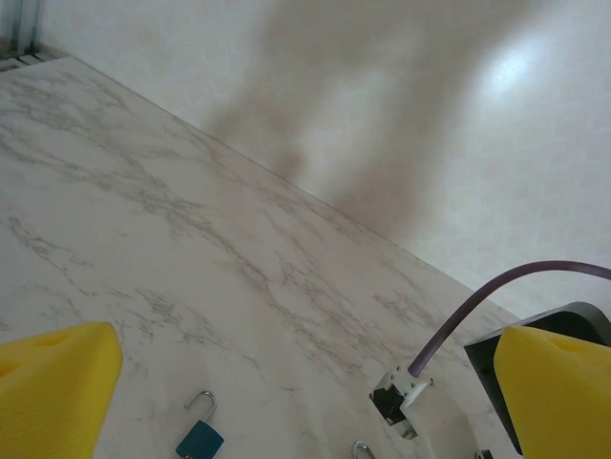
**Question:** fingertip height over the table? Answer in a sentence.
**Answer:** The drop is 22.0 centimeters.

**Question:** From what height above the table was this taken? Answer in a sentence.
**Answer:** The camera is at 29.0 centimeters.

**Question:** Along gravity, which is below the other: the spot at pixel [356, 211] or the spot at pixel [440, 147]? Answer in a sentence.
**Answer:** The spot at pixel [356, 211] is lower.

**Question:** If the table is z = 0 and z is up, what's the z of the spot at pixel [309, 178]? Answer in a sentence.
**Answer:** Its height is 2.5 centimeters.

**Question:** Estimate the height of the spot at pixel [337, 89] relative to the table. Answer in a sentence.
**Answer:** It's 17.0 centimeters up.

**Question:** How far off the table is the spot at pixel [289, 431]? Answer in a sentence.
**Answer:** It's 0.0 centimeters up.

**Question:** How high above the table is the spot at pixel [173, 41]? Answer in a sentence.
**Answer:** Its height is 10.1 centimeters.

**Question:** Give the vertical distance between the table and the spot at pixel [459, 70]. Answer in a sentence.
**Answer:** It's 27.9 centimeters up.

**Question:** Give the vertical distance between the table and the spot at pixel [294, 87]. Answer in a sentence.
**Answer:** It's 14.0 centimeters up.

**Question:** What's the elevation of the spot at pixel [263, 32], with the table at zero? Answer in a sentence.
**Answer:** Its height is 18.0 centimeters.

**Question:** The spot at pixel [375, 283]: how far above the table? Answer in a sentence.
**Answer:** Its height is 0.0 centimeters.

